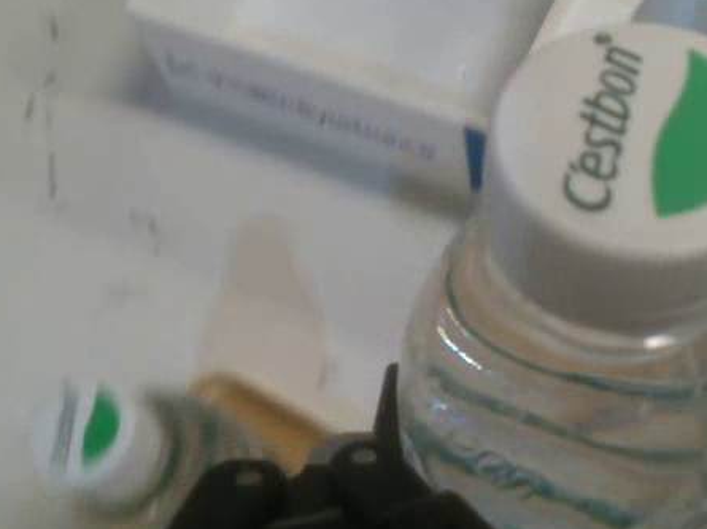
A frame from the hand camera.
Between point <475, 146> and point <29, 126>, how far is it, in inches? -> They're about 10.4 in apart.
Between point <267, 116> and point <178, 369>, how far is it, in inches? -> They're about 5.5 in apart.
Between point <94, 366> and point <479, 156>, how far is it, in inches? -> They're about 8.5 in apart.
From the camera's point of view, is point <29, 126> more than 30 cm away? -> Yep
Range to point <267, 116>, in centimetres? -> Close to 50.6 cm.
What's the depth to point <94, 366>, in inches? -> Roughly 19.0 in.
